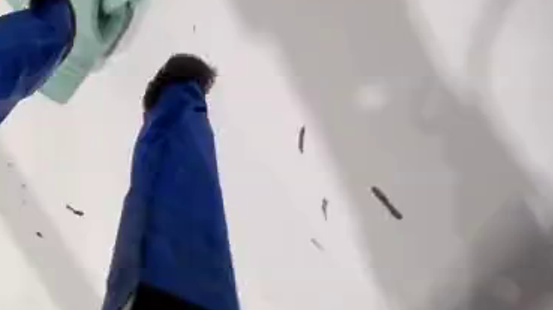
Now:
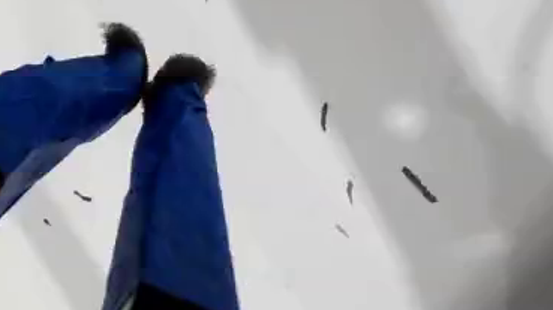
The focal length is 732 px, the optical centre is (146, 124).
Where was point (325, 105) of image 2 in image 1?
[303, 128]
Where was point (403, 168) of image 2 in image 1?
[373, 187]
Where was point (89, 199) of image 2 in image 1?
[81, 214]
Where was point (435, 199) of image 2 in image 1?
[401, 216]
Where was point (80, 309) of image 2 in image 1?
out of view
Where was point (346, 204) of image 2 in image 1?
[322, 220]
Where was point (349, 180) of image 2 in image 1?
[324, 198]
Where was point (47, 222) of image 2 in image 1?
[39, 235]
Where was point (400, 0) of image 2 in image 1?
[372, 33]
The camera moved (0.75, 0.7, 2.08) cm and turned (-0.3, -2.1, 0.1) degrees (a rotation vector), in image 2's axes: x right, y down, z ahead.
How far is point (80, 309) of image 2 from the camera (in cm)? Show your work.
In image 1: out of view, so can't triangulate
Depth by eye ~ 39.5 cm
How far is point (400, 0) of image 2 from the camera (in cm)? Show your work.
In image 1: (372, 33)
Lens distortion: small
Without the rotation = (372, 33) rotated by (0.3, 2.1, -0.1) degrees = (402, 28)
Disparity in y = 28 - 0 = 28 px
Pixels from centre = 28 - 124 = -96 px
Depth = (focal length * move down - pixels from centre * move ahead) / disparity = (732 * 0.7 - (-96) * 2.08) / 28 = (512.4 - (-199.68)) / 28 = 712.08 / 28 = 25.4 cm
